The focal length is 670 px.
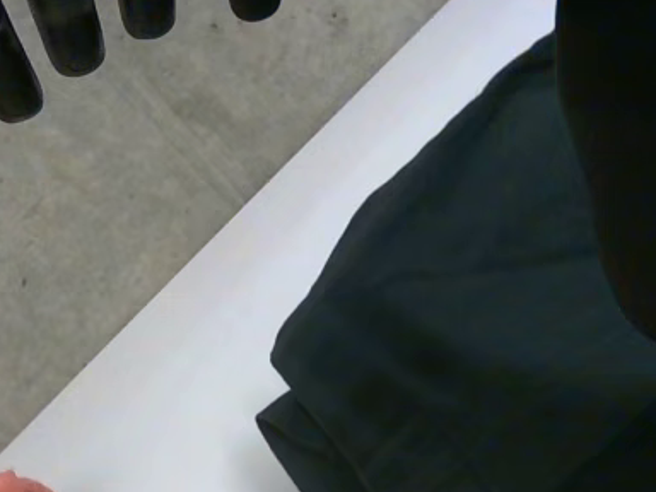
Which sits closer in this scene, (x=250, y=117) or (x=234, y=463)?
(x=234, y=463)

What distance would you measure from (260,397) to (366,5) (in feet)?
1.70

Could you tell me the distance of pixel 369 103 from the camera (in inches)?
26.61

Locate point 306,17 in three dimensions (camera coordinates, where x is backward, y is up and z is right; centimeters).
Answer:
(-71.4, 24.0, -2.4)

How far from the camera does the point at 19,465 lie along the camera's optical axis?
1.799ft

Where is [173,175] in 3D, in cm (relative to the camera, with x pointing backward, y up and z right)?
(-66.6, 7.1, -15.6)

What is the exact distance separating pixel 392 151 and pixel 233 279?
16.2cm

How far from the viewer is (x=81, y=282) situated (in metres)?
0.64

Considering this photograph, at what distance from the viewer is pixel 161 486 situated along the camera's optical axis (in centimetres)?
36.0

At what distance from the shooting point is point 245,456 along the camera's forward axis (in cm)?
33.1

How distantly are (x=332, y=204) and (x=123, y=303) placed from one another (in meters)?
0.26

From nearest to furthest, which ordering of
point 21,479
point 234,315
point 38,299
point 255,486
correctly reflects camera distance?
point 255,486 → point 21,479 → point 234,315 → point 38,299

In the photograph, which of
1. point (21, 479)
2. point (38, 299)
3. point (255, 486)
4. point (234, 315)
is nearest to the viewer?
point (255, 486)

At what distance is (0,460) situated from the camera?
1.951 feet

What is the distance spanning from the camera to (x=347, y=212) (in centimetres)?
48.9

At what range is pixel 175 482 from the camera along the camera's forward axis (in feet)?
1.16

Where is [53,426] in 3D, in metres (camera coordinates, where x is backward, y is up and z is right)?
(-0.564, -0.158, -0.240)

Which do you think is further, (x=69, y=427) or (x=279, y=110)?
(x=279, y=110)

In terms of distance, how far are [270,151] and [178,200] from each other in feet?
0.37

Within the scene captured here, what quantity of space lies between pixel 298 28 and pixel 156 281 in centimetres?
30.3

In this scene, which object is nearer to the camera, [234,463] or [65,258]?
[234,463]

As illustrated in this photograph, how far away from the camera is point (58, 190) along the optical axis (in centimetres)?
61.8

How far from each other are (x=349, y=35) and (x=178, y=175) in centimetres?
24.4
